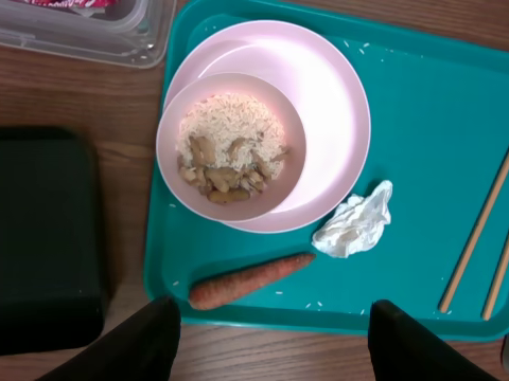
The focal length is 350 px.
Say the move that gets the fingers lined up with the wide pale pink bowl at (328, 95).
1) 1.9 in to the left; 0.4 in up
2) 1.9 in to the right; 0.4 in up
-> 2)
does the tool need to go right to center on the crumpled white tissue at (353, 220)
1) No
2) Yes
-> 2)
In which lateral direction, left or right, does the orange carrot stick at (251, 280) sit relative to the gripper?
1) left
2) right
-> 1)
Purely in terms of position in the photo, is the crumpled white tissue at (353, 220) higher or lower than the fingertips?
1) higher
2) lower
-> 1)
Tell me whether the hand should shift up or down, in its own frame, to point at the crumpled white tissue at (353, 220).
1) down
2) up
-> 1)
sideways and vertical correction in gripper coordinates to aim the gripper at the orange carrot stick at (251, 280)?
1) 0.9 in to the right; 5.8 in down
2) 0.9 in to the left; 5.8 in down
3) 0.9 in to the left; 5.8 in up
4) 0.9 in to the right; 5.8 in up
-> 2)
